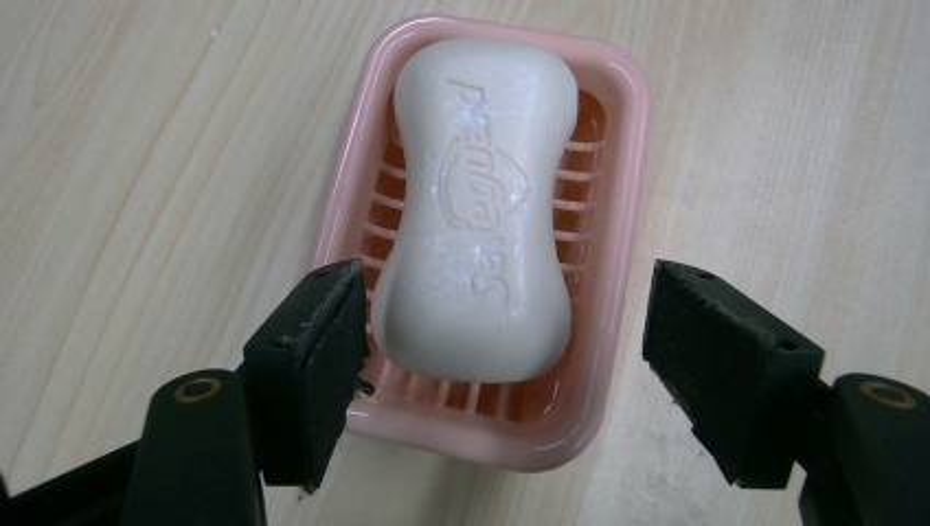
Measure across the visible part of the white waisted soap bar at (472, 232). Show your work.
Real span: about 8.6 cm
Edges: (468, 379), (479, 40)
Apparent span = sqrt((479 - 468)^2 + (379 - 40)^2) = 339 px
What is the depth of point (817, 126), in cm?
16.4
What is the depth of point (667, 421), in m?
0.15
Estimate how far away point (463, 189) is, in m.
0.11
